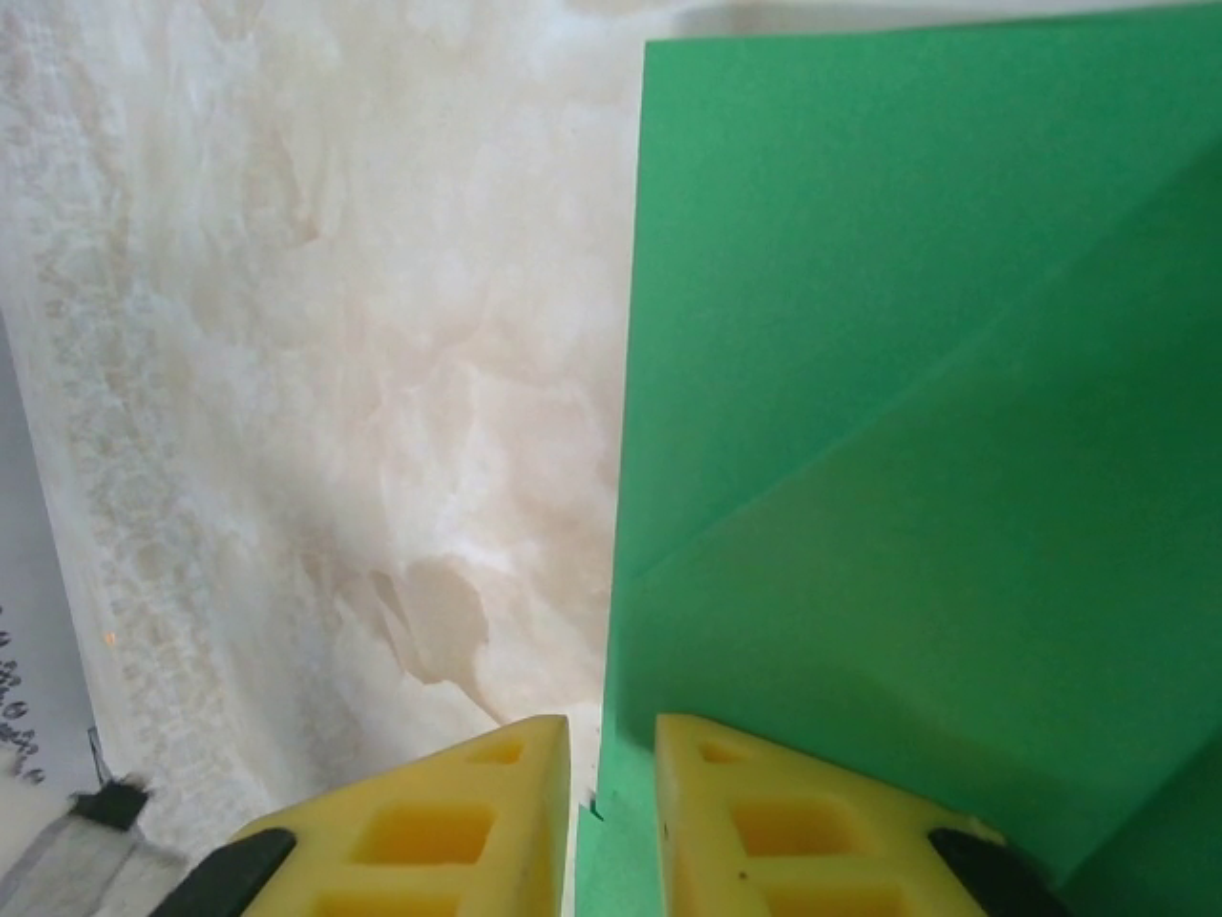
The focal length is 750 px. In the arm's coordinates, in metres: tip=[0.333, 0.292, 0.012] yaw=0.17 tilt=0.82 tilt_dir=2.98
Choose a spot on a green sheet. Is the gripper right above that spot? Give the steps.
Green sheet: at (919, 543)
Spot straight below the gripper: (638, 737)
Offset right in the picture ≈ 0.035 m
Offset up in the picture ≈ 0.034 m
Picture right, in the arm's axes = (cos(yaw), sin(yaw)) = (cos(0.17), sin(0.17)) = (0.986, 0.169)
Picture up, in the arm's axes = (-sin(yaw), cos(yaw)) = (-0.169, 0.986)
Move = offset right * picture right + offset up * picture up = 0.035 * (0.986, 0.169) + 0.034 * (-0.169, 0.986) = (0.029, 0.039) m
Target = tip + move = (0.333, 0.292) + (0.029, 0.039) = (0.362, 0.331) m
Distance to move = sqrt(0.029^2 + 0.039^2) = 0.049 m
Lined up (within 0.02 m)? 0.049 >= 0.02, so no
